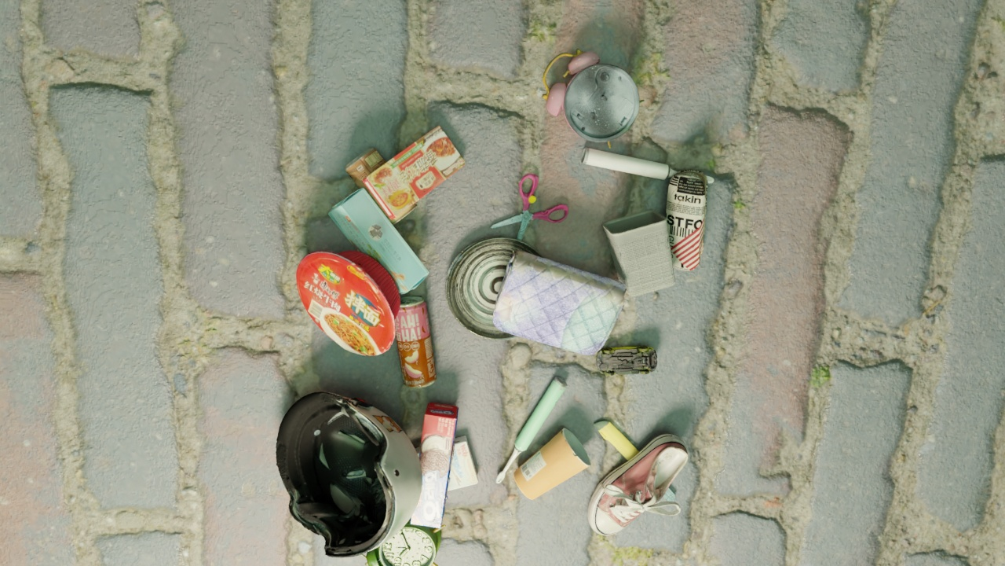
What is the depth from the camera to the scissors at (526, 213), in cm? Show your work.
Edges: (530, 173), (495, 228)
Actual size across the line of sight ≈ 10.8 cm
Apparent size = √((530 − 495)² + (228 − 173)²) = 65 px
Focal length ≈ 720 px
Distance from the camera = focal length × actual size ÷ apparent size = 720 × 10.8 ÷ 65 = 119.6 cm
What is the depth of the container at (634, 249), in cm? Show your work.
Edges: (631, 215), (653, 292)
Actual size across the line of sight ≈ 13.0 cm
Apparent size = √((653 − 631)² + (292 − 215)²) = 80 px
Distance from the camera = focal length × actual size ÷ apparent size = 720 × 13.0 ÷ 80 = 117.0 cm
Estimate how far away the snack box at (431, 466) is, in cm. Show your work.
Edges: (442, 403), (425, 527)
Actual size across the line of sight ≈ 21.2 cm
Apparent size = √((442 − 425)² + (527 − 403)²) = 125 px
Distance from the camera = focal length × actual size ÷ apparent size = 720 × 21.2 ÷ 125 = 122.1 cm
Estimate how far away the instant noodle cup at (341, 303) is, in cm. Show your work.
Edges: (354, 250), (354, 353)
Actual size across the line of sight ≈ 16.3 cm
Apparent size = 353 − 250 = 103 px
Distance from the camera = focal length × actual size ÷ apparent size = 720 × 16.3 ÷ 103 = 113.9 cm
